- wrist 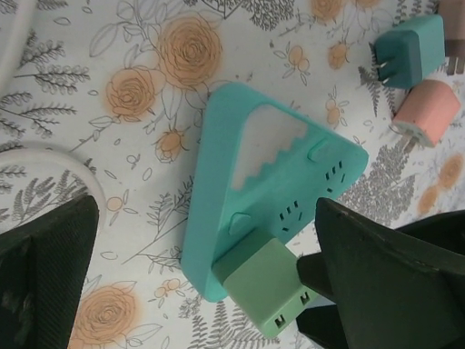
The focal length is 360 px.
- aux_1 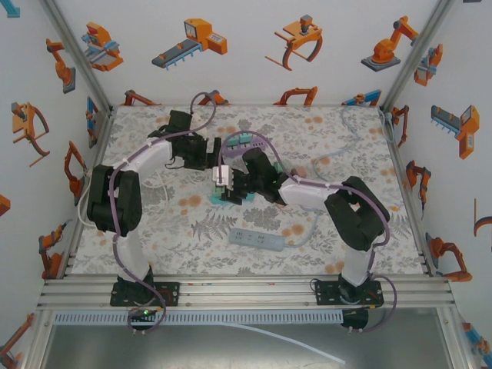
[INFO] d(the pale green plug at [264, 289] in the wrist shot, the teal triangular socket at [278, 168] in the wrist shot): 0.066 m
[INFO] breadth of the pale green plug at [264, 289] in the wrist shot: 0.049 m
